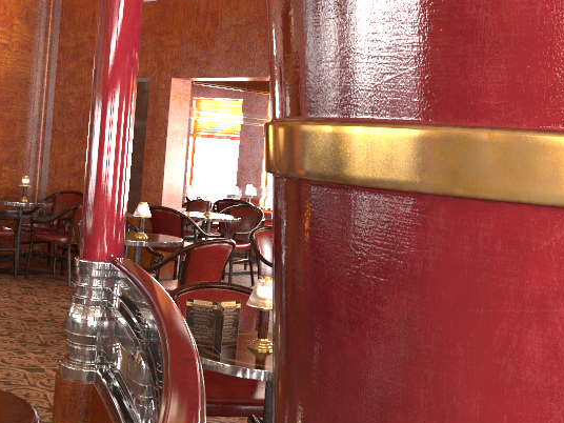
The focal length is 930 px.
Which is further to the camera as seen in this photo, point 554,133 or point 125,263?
point 125,263

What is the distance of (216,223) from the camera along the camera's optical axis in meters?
10.0

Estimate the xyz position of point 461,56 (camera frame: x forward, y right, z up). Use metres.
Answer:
(0.28, 0.05, 0.05)

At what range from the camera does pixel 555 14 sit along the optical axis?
265 millimetres

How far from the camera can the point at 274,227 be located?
0.38 metres

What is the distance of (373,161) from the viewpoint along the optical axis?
0.30 meters

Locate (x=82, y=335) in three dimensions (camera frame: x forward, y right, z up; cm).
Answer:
(420, -90, -56)

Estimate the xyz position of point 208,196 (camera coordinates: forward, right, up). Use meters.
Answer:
(9.23, -0.73, 0.15)

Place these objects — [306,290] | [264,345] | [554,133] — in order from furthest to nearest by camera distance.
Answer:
1. [264,345]
2. [306,290]
3. [554,133]

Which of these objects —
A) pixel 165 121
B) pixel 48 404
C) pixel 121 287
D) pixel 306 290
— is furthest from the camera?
pixel 165 121

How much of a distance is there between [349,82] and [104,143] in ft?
13.0

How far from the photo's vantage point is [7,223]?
10054mm

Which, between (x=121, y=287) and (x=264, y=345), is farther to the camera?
(x=121, y=287)

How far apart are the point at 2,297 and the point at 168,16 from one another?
326 centimetres

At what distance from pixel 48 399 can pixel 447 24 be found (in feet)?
16.3

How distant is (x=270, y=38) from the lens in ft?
1.23

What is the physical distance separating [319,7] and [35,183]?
10425mm

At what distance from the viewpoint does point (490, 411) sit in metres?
0.29

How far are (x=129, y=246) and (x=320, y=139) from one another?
9.37 metres

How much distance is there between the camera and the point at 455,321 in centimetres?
29

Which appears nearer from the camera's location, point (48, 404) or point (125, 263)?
point (125, 263)

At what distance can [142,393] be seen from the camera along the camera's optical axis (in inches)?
136

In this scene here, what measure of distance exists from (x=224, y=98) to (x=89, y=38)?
1.62 meters
